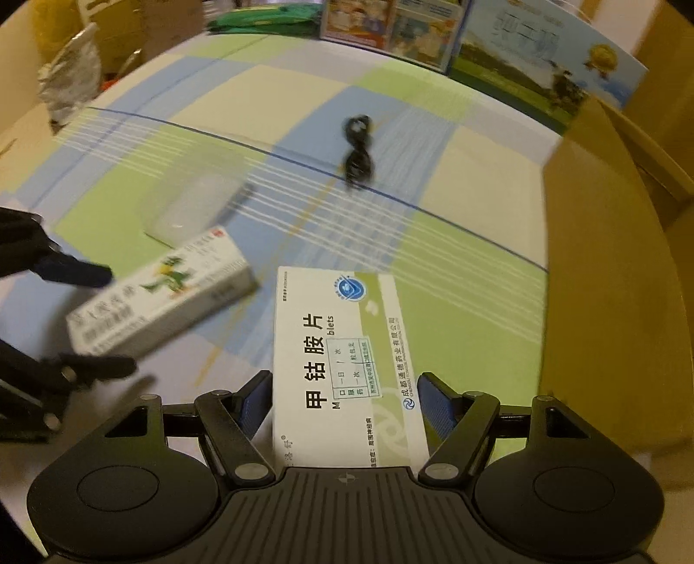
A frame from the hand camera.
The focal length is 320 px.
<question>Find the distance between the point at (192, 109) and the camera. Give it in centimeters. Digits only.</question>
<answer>29.6</answer>
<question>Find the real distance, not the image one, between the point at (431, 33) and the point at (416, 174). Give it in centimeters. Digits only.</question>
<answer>29.7</answer>
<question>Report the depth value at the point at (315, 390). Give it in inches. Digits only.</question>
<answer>4.9</answer>
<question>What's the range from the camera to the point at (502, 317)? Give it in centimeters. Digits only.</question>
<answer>22.2</answer>
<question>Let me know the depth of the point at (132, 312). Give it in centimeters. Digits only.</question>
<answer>16.1</answer>
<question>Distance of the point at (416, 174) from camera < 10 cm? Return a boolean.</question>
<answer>False</answer>
